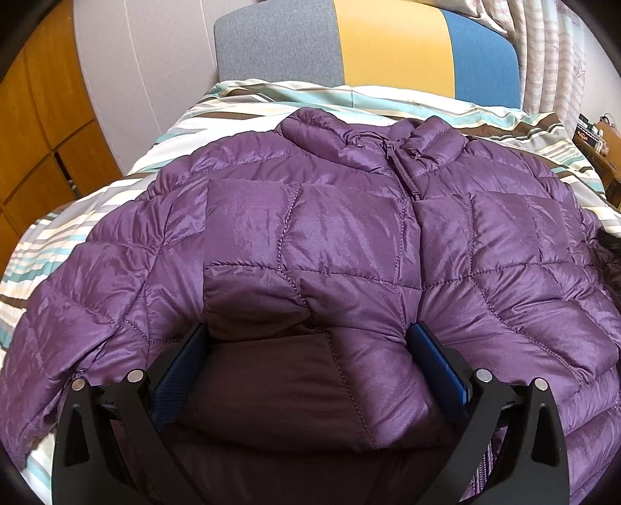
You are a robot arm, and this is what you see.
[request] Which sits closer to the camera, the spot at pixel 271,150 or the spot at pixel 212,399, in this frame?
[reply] The spot at pixel 212,399, I think.
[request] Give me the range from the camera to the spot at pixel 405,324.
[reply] Its depth is about 10.6 centimetres.
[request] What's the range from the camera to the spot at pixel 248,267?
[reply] Estimated at 11.1 centimetres.
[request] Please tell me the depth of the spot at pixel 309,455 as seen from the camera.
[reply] About 6.6 centimetres.
